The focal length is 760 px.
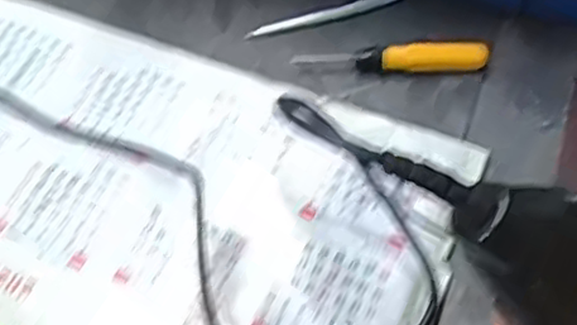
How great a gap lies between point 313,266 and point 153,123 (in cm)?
13.7

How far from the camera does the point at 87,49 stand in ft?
1.636

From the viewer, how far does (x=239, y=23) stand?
514 millimetres

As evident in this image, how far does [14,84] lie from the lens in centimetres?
49.3

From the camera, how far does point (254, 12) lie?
1.702 feet

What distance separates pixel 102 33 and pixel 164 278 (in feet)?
0.569

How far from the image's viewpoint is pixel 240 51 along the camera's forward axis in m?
0.499

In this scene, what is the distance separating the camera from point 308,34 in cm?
50.0

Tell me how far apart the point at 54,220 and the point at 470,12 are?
0.291m

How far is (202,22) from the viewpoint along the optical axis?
0.511 metres

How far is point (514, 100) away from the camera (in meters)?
0.465

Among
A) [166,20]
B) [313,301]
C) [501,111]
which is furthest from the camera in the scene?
[166,20]

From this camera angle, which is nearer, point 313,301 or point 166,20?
point 313,301

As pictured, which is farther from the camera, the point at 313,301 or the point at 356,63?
the point at 356,63

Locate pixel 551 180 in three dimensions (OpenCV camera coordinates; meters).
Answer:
(0.155, 0.011, 0.442)

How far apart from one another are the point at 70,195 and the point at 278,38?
164 mm

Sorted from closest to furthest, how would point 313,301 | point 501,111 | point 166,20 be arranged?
point 313,301
point 501,111
point 166,20

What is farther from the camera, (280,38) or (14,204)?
(280,38)

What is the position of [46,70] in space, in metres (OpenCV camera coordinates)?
(-0.156, -0.060, 0.497)

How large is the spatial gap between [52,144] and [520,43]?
1.002ft

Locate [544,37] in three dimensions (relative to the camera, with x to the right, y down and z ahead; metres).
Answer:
(0.169, -0.082, 0.486)

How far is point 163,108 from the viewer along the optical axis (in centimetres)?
47.9

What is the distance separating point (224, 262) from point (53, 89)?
164 millimetres
